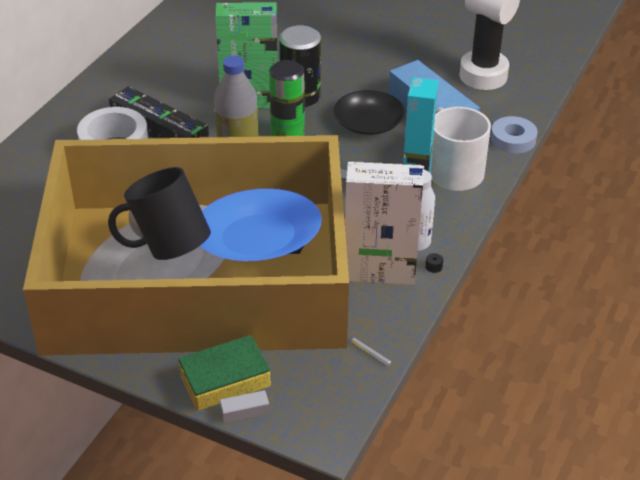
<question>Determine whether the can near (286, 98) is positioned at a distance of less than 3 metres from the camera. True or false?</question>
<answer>True</answer>
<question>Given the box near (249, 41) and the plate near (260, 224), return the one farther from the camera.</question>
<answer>The box</answer>
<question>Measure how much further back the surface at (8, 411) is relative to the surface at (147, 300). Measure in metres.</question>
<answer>0.66 metres</answer>
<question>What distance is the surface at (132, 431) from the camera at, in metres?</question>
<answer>2.46 metres</answer>
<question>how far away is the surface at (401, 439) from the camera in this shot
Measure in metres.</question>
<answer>2.45 metres</answer>
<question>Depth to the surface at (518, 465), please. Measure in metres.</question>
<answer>2.41 metres</answer>
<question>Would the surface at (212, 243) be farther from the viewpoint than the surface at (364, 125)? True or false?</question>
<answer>False</answer>
